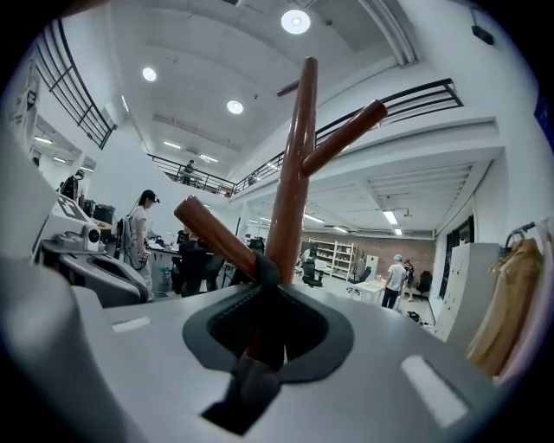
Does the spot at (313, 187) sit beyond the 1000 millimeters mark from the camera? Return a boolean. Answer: True
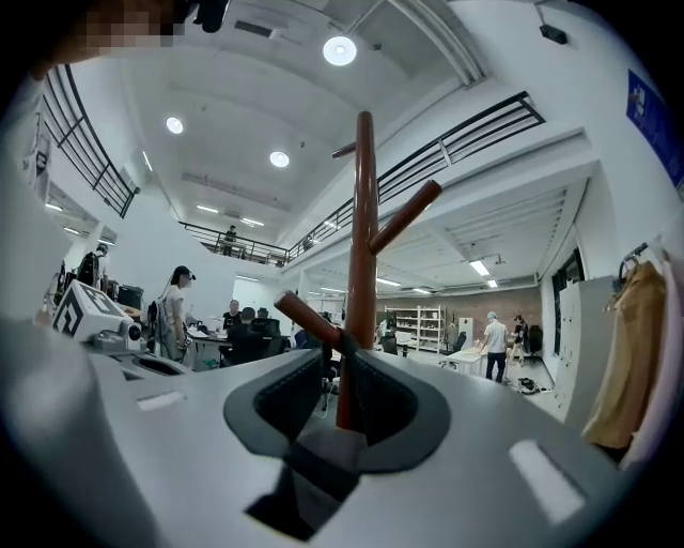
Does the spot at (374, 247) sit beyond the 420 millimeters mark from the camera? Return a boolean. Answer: False
